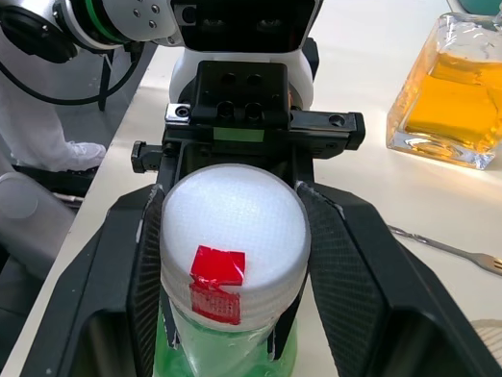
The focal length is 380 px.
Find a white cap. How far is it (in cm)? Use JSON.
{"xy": [235, 208], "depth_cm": 9.2}
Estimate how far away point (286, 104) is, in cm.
13.1
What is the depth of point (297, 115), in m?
0.136
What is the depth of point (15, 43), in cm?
29.8
